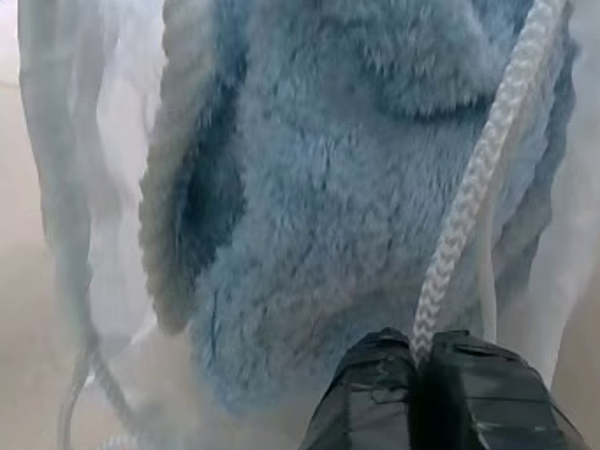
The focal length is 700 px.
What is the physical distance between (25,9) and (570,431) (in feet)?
0.401

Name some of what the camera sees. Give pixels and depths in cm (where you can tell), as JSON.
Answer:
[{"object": "white braided cord", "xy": [504, 150]}, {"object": "towel", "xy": [352, 167], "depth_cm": 10.8}]

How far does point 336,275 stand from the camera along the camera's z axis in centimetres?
10.7

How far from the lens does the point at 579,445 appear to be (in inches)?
2.55

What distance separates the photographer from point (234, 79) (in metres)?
0.118

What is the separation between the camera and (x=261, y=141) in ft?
0.366

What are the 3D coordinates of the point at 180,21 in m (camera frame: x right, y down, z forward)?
(-0.019, -0.032, 0.117)

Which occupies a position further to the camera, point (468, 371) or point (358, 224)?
point (358, 224)

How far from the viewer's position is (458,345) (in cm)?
8.3

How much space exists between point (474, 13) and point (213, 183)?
0.162ft

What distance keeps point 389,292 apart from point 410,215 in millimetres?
12

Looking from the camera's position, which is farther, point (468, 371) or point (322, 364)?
point (322, 364)

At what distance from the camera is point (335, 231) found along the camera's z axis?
0.108m

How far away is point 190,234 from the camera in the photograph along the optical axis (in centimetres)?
12.4

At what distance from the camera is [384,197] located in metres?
0.108

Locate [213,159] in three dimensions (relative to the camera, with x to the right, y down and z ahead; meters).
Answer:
(-0.014, -0.011, 0.121)
